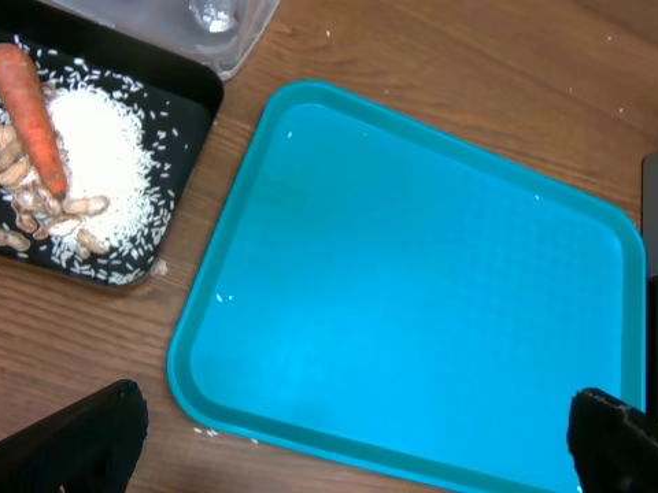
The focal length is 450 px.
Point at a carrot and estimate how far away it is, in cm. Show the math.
Position in the image: (25, 117)
Endpoints: (1, 45), (65, 194)
Size in the image = sqrt((65 - 1)**2 + (194 - 45)**2) = 162 px
Actual size ~ 11.9 cm
Distance from the camera = focal length * actual size / size in the image = 450 * 11.9 / 162 = 33.1 cm
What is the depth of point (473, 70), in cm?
49.2
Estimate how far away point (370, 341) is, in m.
0.363
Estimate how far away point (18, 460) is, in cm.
6.1
